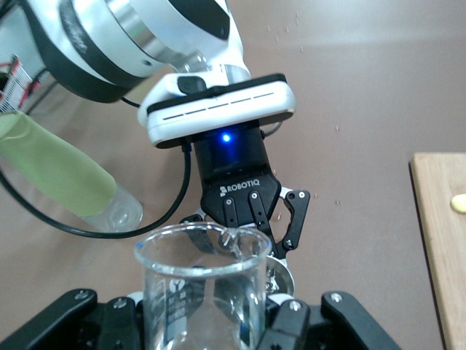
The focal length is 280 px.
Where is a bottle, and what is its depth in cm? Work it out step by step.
Pixel: (54, 165)
Edge pixels: (50, 197), (81, 152)
Apparent size = √((81 − 50)² + (197 − 152)²) = 55 px
True size ≈ 6.6 cm
Depth = focal length × true size ÷ apparent size = 280 × 6.6 ÷ 55 = 33.6 cm
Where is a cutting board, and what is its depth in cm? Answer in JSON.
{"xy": [439, 173], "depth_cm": 37.7}
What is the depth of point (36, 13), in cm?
20.9
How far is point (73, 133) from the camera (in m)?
0.614
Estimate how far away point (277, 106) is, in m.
0.194
